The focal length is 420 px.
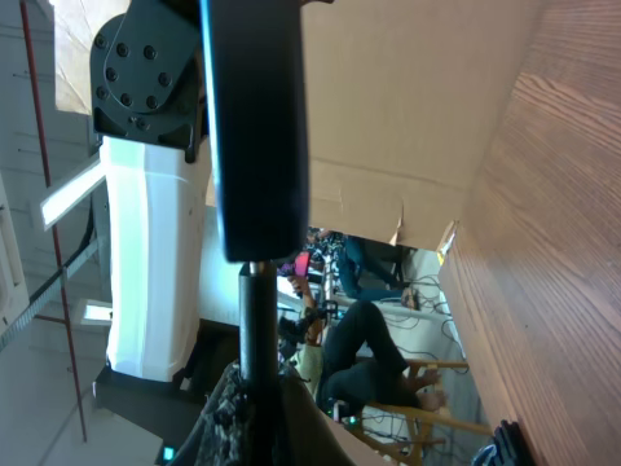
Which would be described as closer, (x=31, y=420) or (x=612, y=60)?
(x=612, y=60)

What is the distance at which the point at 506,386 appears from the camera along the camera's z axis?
1.897 ft

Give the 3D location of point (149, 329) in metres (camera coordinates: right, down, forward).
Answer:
(-0.111, 0.066, 0.280)

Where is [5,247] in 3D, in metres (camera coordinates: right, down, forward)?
(-1.828, 0.089, 2.351)

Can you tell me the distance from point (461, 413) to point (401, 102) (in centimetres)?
212.2

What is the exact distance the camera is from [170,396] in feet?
0.995

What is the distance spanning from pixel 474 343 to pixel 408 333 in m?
2.844

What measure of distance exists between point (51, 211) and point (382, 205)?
2.685 meters

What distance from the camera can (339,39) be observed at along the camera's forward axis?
28.03 inches

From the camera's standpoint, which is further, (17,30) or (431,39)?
(17,30)

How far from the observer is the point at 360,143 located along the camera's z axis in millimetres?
798

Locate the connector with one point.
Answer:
[256,317]

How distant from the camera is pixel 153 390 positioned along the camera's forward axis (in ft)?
0.986

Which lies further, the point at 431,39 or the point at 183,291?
the point at 431,39

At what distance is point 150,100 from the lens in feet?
0.671

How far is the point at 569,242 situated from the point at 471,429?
6.462ft

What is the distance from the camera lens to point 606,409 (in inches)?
16.26

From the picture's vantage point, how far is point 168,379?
30.3cm
